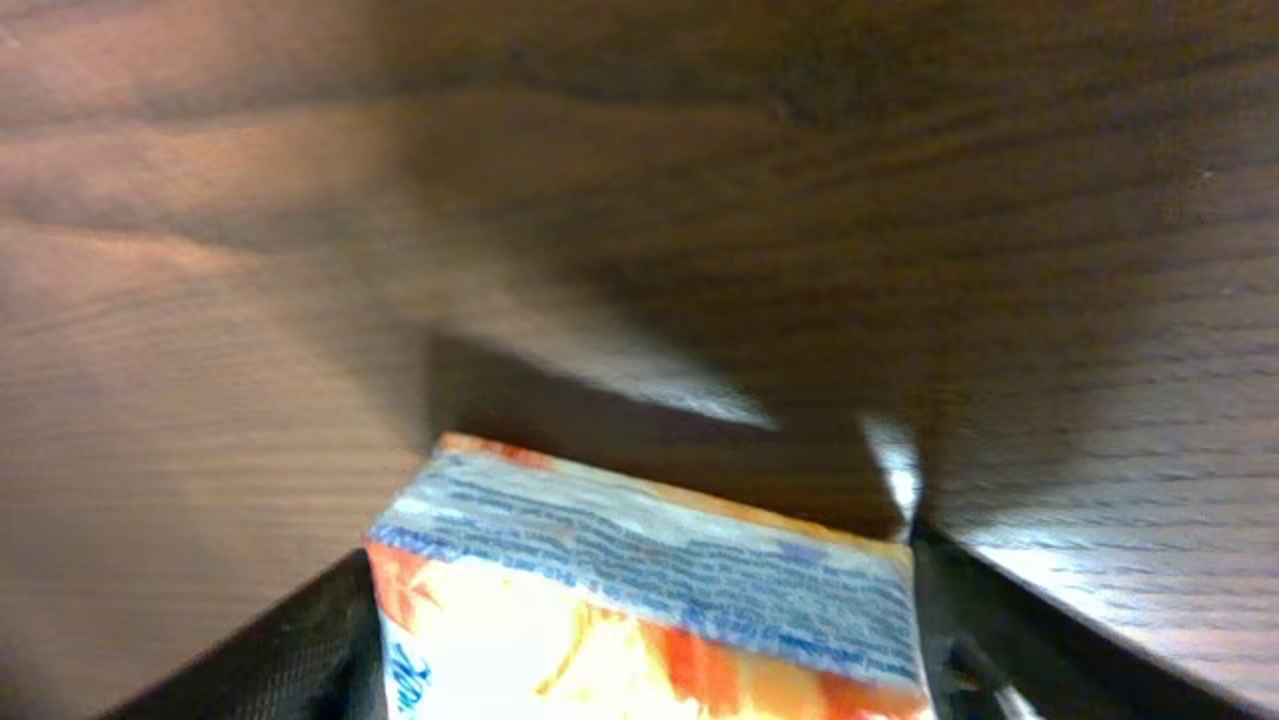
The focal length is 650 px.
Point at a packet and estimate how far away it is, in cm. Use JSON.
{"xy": [596, 597], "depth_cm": 7.6}
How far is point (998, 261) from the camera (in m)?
0.075
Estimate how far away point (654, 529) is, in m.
0.087
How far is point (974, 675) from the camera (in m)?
0.080
